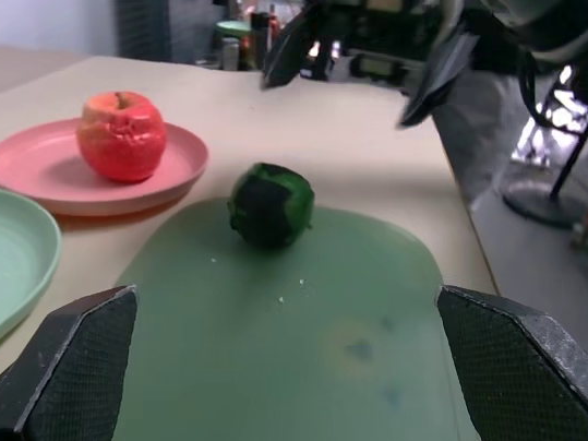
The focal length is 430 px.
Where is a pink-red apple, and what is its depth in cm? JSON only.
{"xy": [122, 136], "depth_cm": 34.5}
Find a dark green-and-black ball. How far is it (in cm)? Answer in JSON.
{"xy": [271, 204], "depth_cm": 28.3}
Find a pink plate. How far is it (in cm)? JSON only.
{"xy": [37, 163], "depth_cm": 38.6}
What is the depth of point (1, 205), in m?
0.31
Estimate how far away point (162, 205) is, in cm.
35.5
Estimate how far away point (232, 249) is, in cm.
31.1
